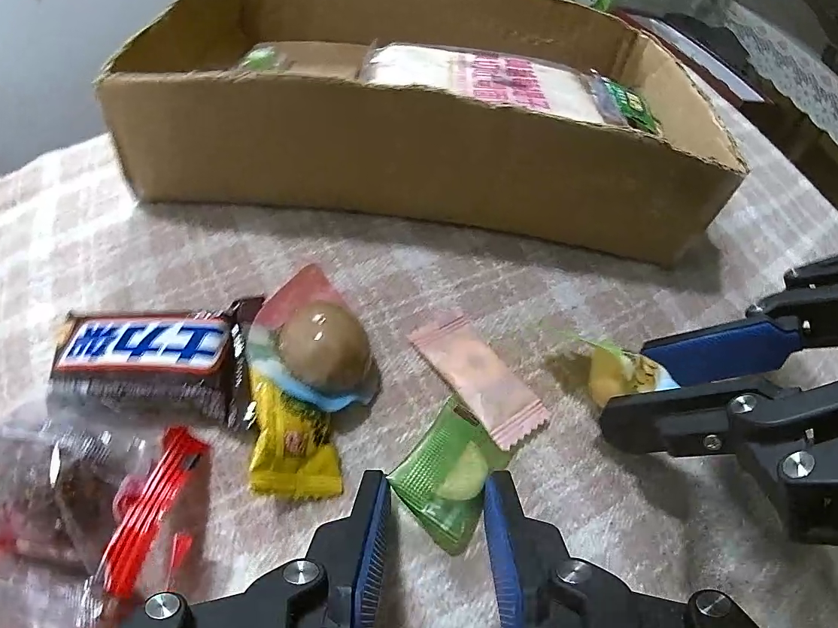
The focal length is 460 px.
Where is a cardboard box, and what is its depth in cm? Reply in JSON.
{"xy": [197, 128], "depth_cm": 12.7}
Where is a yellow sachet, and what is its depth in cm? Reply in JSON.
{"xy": [293, 461], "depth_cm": 11.6}
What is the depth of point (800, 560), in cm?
13.2
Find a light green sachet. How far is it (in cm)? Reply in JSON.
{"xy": [439, 477], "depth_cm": 12.4}
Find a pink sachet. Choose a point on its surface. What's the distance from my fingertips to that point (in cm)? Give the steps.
Where the fingertips would meet: at (437, 486), depth ≈ 13.1 cm
Pink sachet: at (447, 342), depth ≈ 15.3 cm
Ahead = object depth - fingertip depth = 15.3 - 13.1 = 2.2 cm
Right of the fingertips ≈ 0.3 cm
Down from the fingertips ≈ -4.3 cm
Straight-line distance = √(ahead² + right² + down²) = √(2.2² + 0.3² + (-4.3)²) = 4.8 cm
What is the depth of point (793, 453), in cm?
6.8
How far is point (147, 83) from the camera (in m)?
0.11
